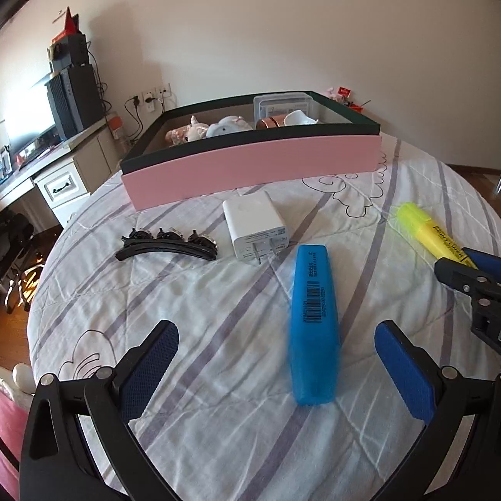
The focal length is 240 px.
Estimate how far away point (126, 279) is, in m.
0.158
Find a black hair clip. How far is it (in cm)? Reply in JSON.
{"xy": [167, 245], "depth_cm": 17.1}
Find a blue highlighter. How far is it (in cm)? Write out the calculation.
Position in the image: (313, 328)
Edges: (288, 325), (338, 325)
Span in pixels = 338 - 288 = 50 px
Physical span ~ 2.6 cm
Depth = focal length * physical span / span in pixels = 240 * 2.6 / 50 = 12.5 cm
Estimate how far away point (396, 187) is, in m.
0.225
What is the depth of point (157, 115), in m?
1.089
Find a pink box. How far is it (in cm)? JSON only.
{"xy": [249, 170], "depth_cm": 22.8}
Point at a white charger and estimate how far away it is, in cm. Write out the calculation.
Position in the image: (255, 226)
Edges: (230, 235), (283, 220)
Span in pixels = sqrt((283 - 230)**2 + (235 - 220)**2) = 55 px
Physical span ~ 3.9 cm
Depth = focal length * physical span / span in pixels = 240 * 3.9 / 55 = 17.0 cm
